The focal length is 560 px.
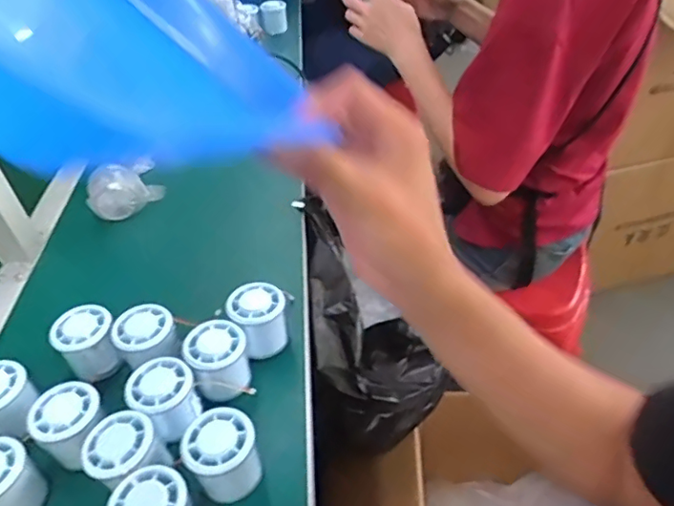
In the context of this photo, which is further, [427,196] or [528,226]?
[528,226]

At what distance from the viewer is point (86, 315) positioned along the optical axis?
561 millimetres

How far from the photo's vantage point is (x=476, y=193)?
0.724 m

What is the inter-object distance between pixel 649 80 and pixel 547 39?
76.2 centimetres

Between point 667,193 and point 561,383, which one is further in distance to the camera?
point 667,193

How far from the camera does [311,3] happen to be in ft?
5.666

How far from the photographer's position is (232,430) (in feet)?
1.480

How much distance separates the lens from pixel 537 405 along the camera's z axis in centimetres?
37.8

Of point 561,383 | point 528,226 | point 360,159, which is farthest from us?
point 528,226

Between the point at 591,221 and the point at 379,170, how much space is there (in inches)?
30.33

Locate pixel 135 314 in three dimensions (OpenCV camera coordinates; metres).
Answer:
(-0.201, 0.061, 0.553)

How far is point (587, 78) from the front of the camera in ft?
2.085

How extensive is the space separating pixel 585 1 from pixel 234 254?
0.580 m

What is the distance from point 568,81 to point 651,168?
3.164 feet

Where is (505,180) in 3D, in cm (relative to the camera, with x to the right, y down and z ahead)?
(20.9, -8.9, 69.0)

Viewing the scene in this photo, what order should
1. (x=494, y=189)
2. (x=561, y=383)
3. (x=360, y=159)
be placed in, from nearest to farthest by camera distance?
(x=360, y=159)
(x=561, y=383)
(x=494, y=189)

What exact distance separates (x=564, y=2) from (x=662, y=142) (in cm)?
105.5

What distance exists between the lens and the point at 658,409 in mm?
345

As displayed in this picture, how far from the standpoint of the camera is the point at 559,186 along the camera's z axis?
0.840 meters

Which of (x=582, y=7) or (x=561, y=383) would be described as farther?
(x=582, y=7)

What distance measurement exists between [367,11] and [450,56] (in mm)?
1138

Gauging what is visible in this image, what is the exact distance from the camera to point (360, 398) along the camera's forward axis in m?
0.721

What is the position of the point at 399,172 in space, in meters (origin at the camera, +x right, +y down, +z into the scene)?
(0.035, -0.045, 0.311)
